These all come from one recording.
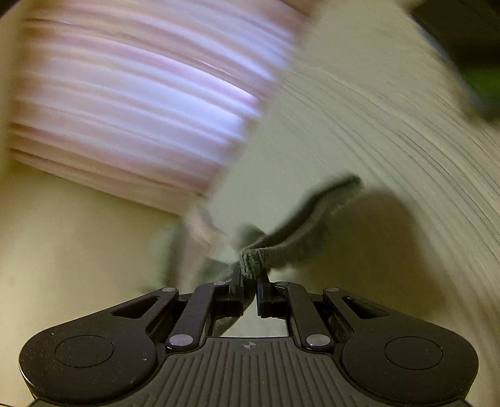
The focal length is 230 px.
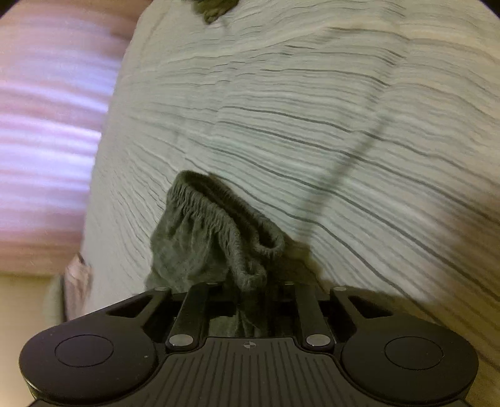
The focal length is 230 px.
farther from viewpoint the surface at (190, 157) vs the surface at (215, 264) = The surface at (190, 157).
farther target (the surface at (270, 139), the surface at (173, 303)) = The surface at (270, 139).
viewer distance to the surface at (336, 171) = 12cm.
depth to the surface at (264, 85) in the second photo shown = 17cm.
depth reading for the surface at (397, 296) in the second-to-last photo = 29cm.
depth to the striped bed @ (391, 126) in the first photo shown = 38cm.
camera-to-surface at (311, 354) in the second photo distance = 5cm.
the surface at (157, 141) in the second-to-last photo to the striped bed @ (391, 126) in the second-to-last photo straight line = 149cm.
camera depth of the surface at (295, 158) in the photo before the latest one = 66cm.
